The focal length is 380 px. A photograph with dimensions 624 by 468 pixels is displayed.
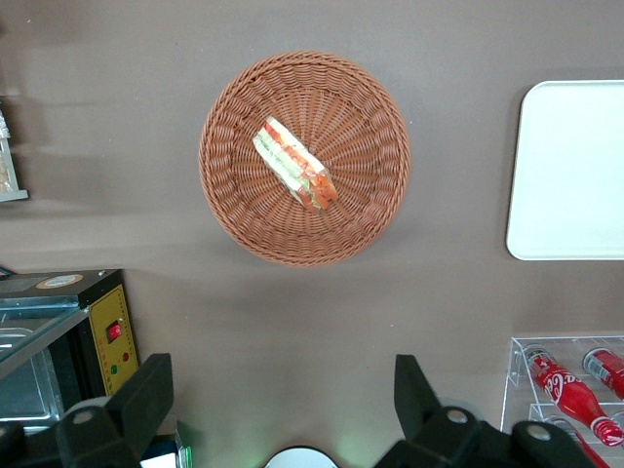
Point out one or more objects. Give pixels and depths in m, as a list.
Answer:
- basket (234, 195): 0.571 m
- tray (570, 172): 0.567 m
- sandwich (295, 164): 0.468 m

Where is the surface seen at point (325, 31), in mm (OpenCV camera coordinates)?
(15, -293, 532)

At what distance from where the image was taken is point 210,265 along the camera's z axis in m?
0.620

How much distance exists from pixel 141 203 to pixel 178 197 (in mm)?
61

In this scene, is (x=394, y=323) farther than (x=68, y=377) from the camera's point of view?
Yes

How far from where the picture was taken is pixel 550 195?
57.5 cm

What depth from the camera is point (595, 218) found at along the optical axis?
58.2cm

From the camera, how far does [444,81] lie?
21.38 inches

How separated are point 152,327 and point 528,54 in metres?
0.724

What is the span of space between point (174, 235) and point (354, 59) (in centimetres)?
38.5

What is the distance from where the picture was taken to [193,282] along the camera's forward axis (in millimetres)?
628

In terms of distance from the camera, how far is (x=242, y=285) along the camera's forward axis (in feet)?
2.055

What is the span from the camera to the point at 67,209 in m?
0.603

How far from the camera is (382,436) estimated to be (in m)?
0.690

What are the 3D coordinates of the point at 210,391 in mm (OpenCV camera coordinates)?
(-188, 274, 677)

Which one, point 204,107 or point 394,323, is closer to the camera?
point 204,107

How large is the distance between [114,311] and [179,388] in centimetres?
19.4

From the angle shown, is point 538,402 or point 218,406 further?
point 218,406
